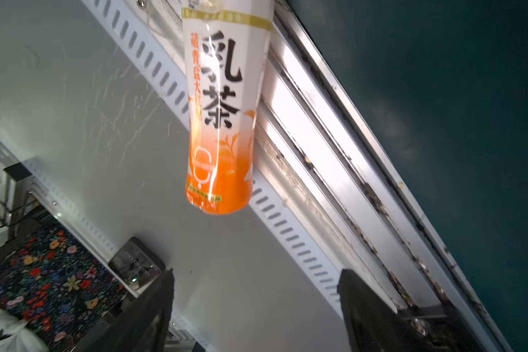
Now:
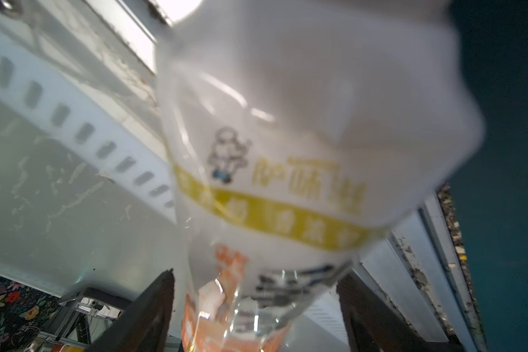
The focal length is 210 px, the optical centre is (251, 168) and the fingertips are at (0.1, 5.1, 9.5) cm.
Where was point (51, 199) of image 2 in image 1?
[131, 125]
